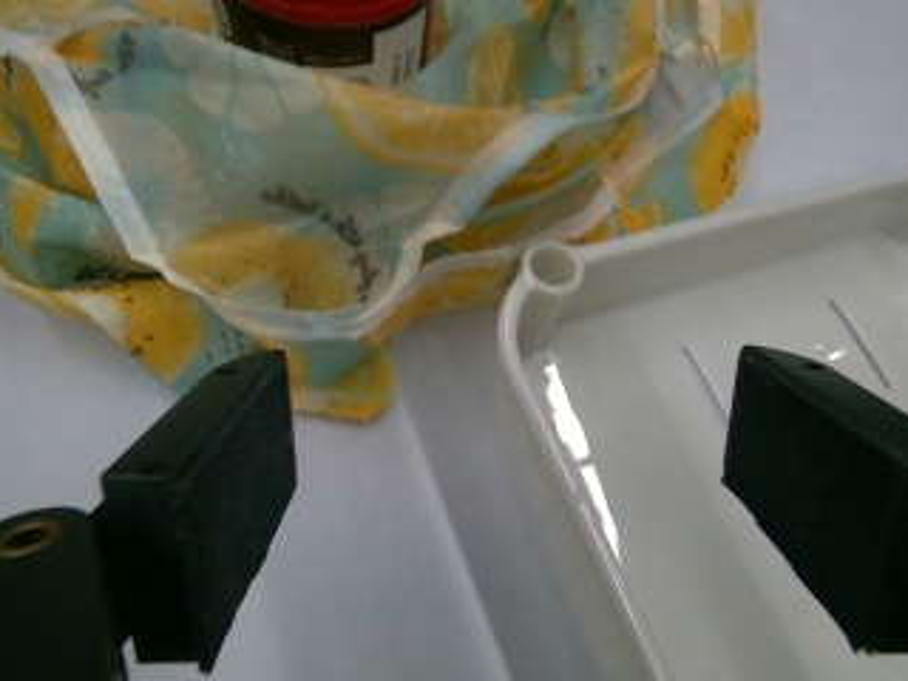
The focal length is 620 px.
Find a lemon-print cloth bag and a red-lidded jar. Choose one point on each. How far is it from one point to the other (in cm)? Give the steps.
Lemon-print cloth bag: at (231, 205), depth ≈ 14.3 cm
Red-lidded jar: at (356, 38), depth ≈ 16.2 cm
Offset across the image ≈ 5.5 cm
Depth offset = 16.2 - 14.3 = 1.9 cm
Straight-line distance = √(offset across the image² + depth offset²) = √(5.5² + 1.9²) = 5.8 cm
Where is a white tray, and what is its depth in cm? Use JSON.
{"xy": [886, 276], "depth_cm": 22.8}
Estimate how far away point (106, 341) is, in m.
0.17
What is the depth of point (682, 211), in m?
0.20
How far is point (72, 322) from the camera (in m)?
0.17
